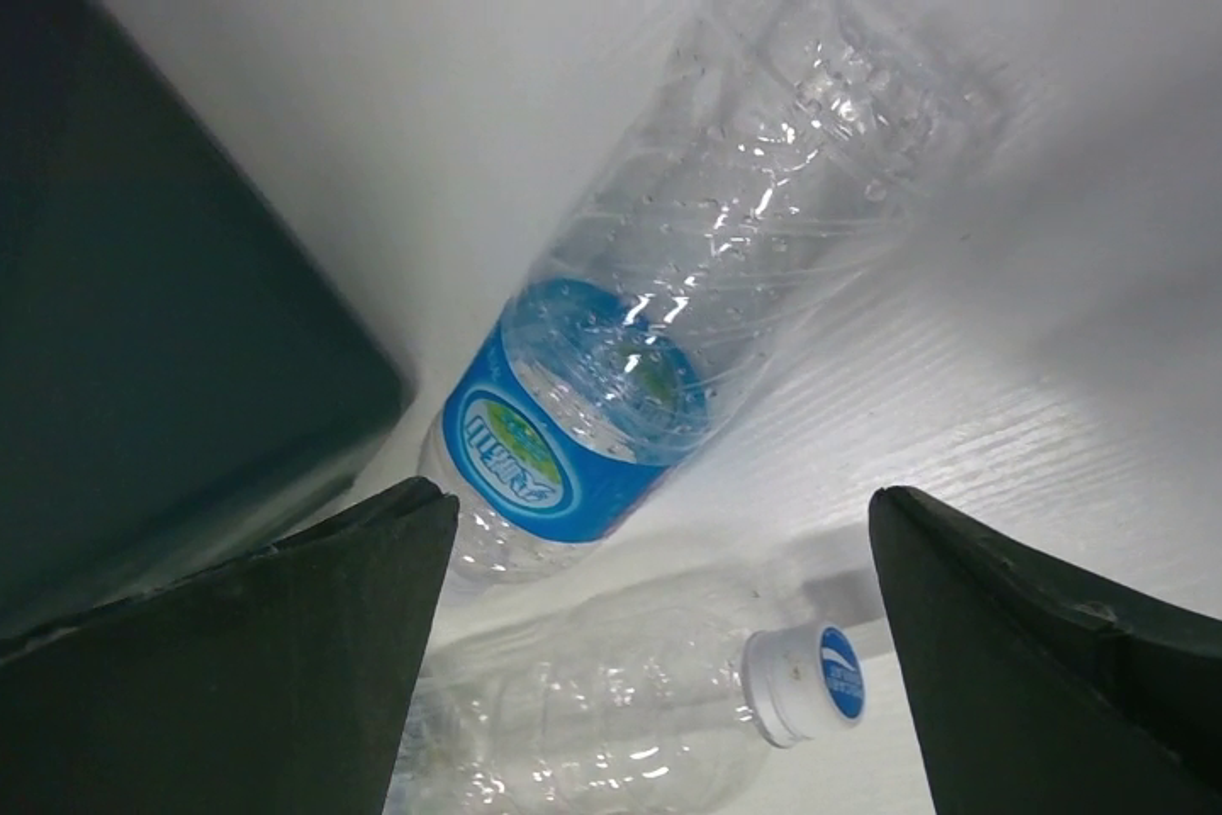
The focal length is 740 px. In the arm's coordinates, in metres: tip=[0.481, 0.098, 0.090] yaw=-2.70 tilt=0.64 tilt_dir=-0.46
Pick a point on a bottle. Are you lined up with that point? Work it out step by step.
Bottle: at (805, 128)
Spot straight below the gripper: (772, 379)
Error right in the image ≈ 0.005 m
Error up in the image ≈ 0.069 m
Image right, in the arm's axes = (cos(yaw), sin(yaw)) = (cos(-2.70), sin(-2.70)) = (-0.904, -0.427)
Image up, in the arm's axes = (-sin(yaw), cos(yaw)) = (0.427, -0.904)
Move = error right × image right + error up × image up = 0.005 × (-0.904, -0.427) + 0.069 × (0.427, -0.904) = (0.025, -0.065) m
Goal = tip + move = (0.481, 0.098) + (0.025, -0.065) = (0.506, 0.033) m
Length of the move = √(0.025² + (-0.065)²) = 0.070 m
Lined up (within 0.02 m)? 0.070 ≥ 0.02, so no
